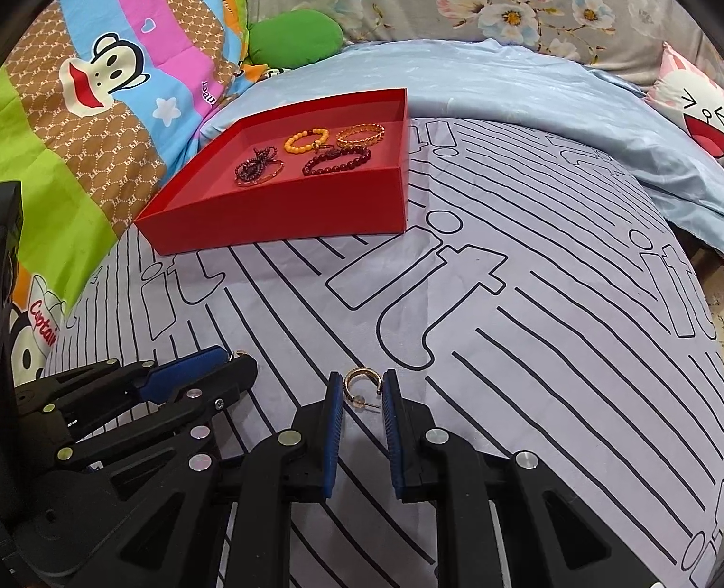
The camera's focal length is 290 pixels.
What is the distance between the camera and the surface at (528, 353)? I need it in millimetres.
127 mm
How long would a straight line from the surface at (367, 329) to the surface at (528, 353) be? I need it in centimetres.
8.5 cm
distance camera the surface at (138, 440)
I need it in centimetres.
6.7 cm
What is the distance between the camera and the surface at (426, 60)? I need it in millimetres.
520 mm
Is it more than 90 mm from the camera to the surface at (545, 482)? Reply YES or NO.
NO
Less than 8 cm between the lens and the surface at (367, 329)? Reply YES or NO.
NO
